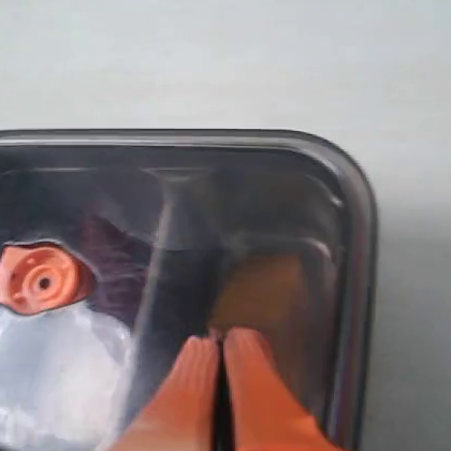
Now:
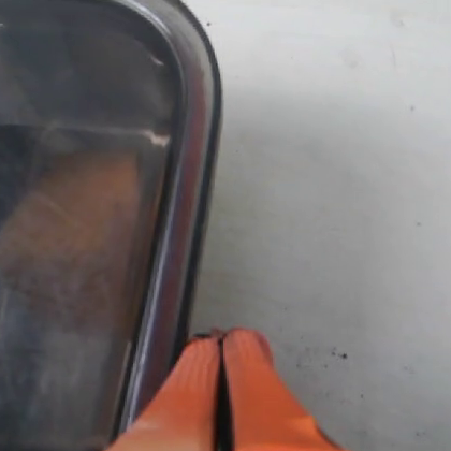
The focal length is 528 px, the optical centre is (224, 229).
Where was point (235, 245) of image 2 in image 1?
[385, 328]
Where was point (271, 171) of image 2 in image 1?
[413, 268]
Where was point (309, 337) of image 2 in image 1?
out of view
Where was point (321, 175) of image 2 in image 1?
out of view
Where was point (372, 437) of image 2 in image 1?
out of view
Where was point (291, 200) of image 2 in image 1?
[432, 291]
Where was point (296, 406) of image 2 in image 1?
on the gripper
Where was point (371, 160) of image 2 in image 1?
out of view
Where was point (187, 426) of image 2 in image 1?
on the gripper
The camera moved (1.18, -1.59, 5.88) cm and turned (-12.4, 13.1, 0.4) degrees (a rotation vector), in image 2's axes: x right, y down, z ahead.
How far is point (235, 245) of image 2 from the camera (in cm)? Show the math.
In image 1: (385, 328)
Lens distortion: small
Corrected for the turn = (385, 328) rotated by (12.4, -13.1, -0.4) degrees = (258, 210)
Parallax in y = 210 - 245 = -35 px
Pixels from centre = 210 - 229 = -19 px
Depth = (focal length × move down - pixels from centre × move ahead) / parallax = (528 × (-1.59) - (-19) × 5.88) / (-35) = (-839.52 - (-111.72)) / (-35) = -727.8 / (-35) = 20.8 cm
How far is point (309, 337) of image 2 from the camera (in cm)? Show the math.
In image 1: out of view, so can't triangulate
Depth ≈ 18.8 cm
